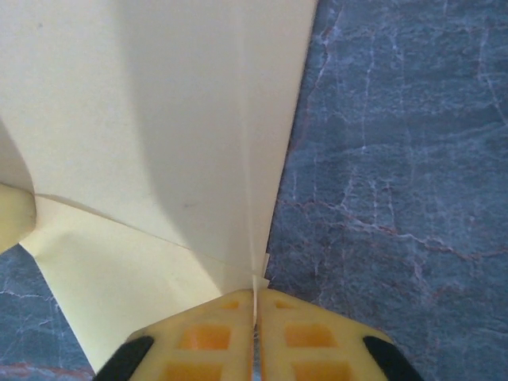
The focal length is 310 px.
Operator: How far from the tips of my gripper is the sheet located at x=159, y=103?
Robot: approximately 6.9 centimeters
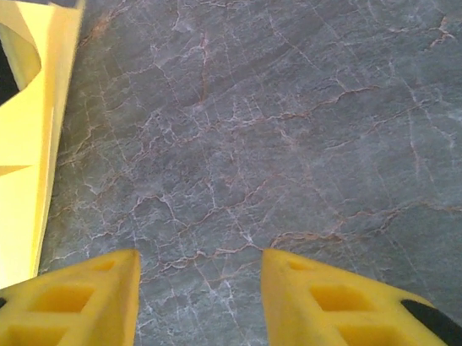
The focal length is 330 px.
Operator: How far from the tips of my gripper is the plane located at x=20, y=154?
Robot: approximately 14.0 centimeters
